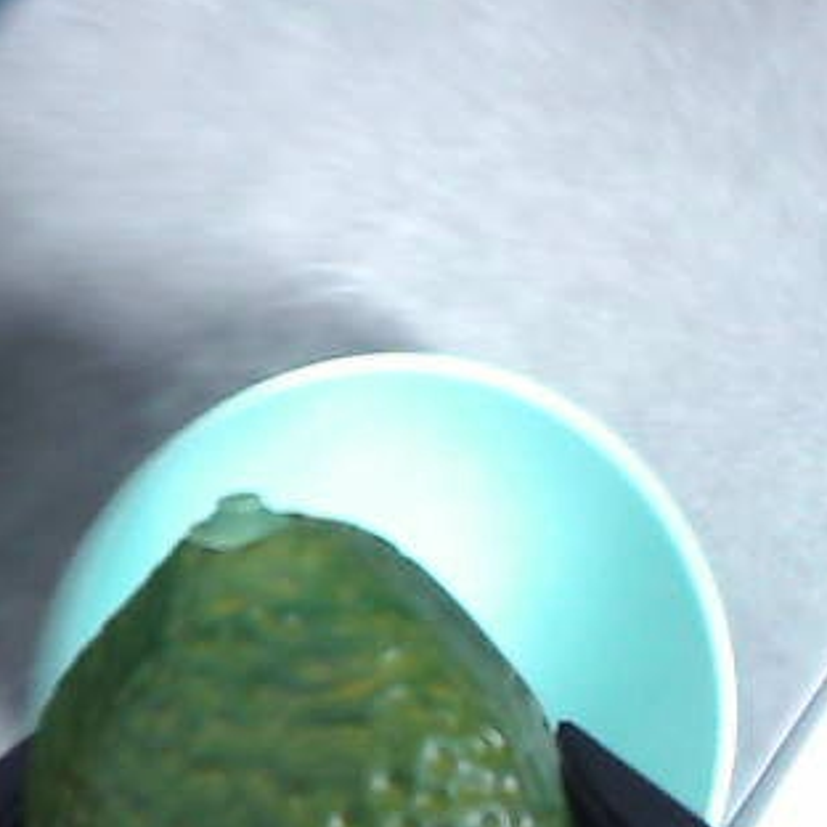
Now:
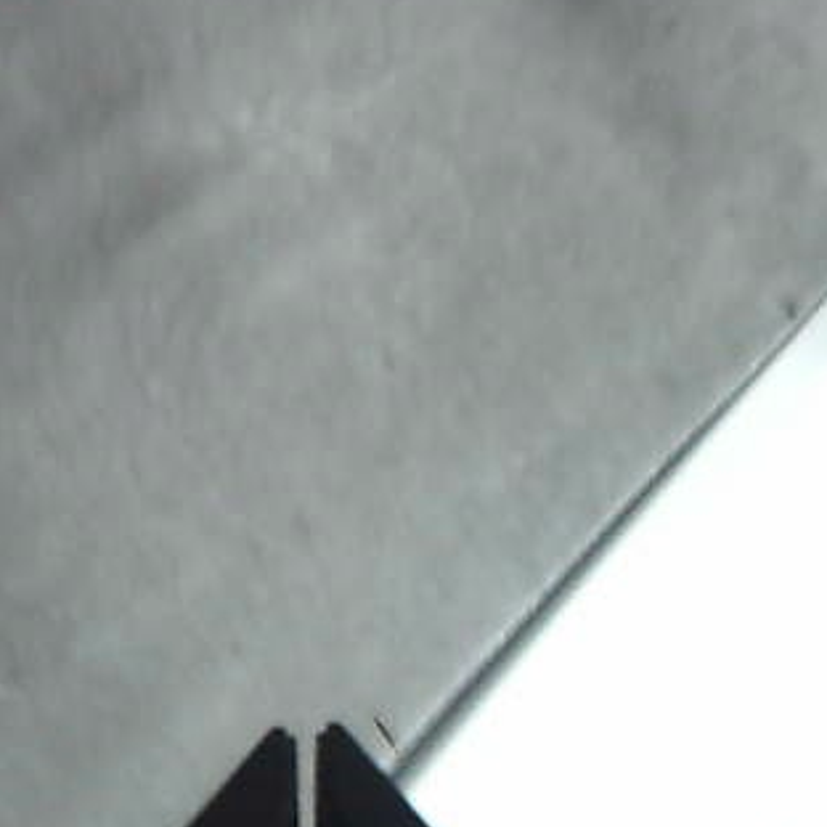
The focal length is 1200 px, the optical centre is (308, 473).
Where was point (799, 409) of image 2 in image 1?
out of view
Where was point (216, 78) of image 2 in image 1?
[158, 305]
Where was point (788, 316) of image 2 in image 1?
out of view
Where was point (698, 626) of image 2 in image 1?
out of view
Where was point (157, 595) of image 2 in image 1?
out of view
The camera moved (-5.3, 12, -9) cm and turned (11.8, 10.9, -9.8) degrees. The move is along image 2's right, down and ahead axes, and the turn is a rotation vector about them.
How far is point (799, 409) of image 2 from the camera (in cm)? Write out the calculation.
Same point in image 1: out of view, so can't triangulate
Estimated depth ≈ 40.9 cm
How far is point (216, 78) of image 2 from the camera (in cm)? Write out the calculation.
Same point in image 1: (158, 305)
Lens distortion: small
Corrected for the turn = (158, 305) rotated by (-11.8, -10.9, 9.8) degrees = (-68, 507)
Parallax in y = 507 - 78 = 429 px
Pixels from centre = 507 - 473 = 34 px
Depth = (focal length · move down - pixels from centre · move ahead) / parallax = (1200 · 12 - 34 · (-9)) / 429 = (14400 - (-306)) / 429 = 14706 / 429 = 34.3 cm
